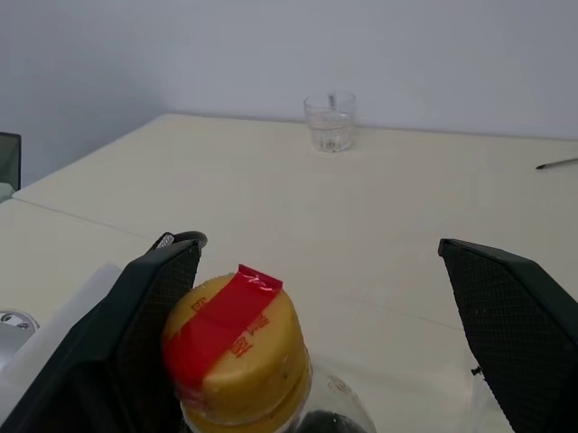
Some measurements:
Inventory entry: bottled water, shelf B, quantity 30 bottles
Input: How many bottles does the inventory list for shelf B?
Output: The inventory lists 30 bottles for shelf B.
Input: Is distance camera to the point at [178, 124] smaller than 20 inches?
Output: No
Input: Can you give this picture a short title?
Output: Gripper Beside a Capped Bottle
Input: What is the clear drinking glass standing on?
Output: It is standing on the pale tabletop, near the wall.
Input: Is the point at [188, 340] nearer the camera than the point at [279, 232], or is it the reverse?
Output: The point at [188, 340]
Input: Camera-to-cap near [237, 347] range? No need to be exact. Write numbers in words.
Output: Three inches
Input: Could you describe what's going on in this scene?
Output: Two dark gripper fingers reach over a pale table, with a clear bottle topped by a yellow-orange cap and a red strip close to the left finger. Farther back, a clear glass stands near a plain wall, and a thin dark object lies off to the right.
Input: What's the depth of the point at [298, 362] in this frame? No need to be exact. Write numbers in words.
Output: Three inches
